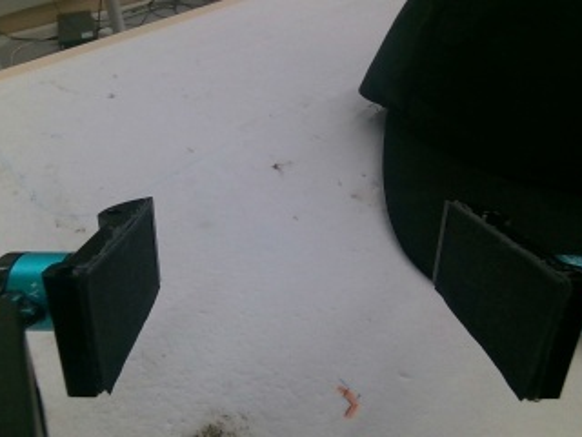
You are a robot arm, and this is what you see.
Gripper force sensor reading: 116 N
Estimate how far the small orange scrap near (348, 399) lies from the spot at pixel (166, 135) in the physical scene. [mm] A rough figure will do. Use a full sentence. The spot at pixel (166, 135) and the small orange scrap near (348, 399) sit about 208 millimeters from each other.
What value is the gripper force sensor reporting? 116 N
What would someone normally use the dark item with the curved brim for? It is worn on the head, often to shade the eyes from the sun.
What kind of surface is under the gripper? It is a flat, whitish surface with marks and bits of debris on it.
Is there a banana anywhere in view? No, there isn't.
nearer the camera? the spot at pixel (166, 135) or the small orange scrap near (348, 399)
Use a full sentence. The spot at pixel (166, 135) and the small orange scrap near (348, 399) differ in depth, and the closer of them is the small orange scrap near (348, 399).
